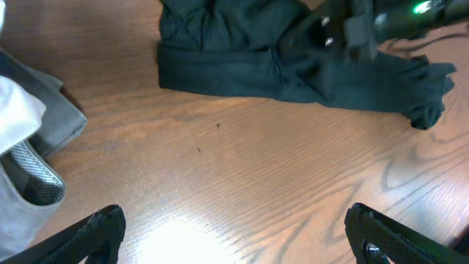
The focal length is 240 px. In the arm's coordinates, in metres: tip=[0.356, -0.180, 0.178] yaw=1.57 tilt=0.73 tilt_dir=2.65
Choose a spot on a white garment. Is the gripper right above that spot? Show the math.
White garment: at (22, 107)
Where the gripper would land: (169, 188)
Offset right in the image ~ -0.107 m
Offset up in the image ~ 0.057 m
Image right, in the arm's axes = (cos(yaw), sin(yaw)) = (cos(1.57), sin(1.57)) = (0.001, 1.000)
Image up, in the arm's axes = (-sin(yaw), cos(yaw)) = (-1.000, 0.001)
Move = offset right * image right + offset up * image up = -0.107 * (0.001, 1.000) + 0.057 * (-1.000, 0.001) = (-0.057, -0.107) m
Target = tip + move = (0.356, -0.180) + (-0.057, -0.107) = (0.299, -0.287) m
Distance to move = sqrt((-0.057)**2 + (-0.107)**2) = 0.121 m
Lined up (within 0.02 m)? 0.121 >= 0.02, so no
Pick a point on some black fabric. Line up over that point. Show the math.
Black fabric: at (239, 50)
Where the gripper would land: (169, 188)
Offset right in the image ~ 0.081 m
Offset up in the image ~ 0.179 m
Image right, in the arm's axes = (cos(yaw), sin(yaw)) = (cos(1.57), sin(1.57)) = (0.001, 1.000)
Image up, in the arm's axes = (-sin(yaw), cos(yaw)) = (-1.000, 0.001)
Move = offset right * image right + offset up * image up = 0.081 * (0.001, 1.000) + 0.179 * (-1.000, 0.001) = (-0.179, 0.081) m
Target = tip + move = (0.356, -0.180) + (-0.179, 0.081) = (0.177, -0.099) m
Distance to move = sqrt((-0.179)**2 + 0.081**2) = 0.196 m
Lined up to begin with (within 0.02 m)? 0.196 >= 0.02, so no
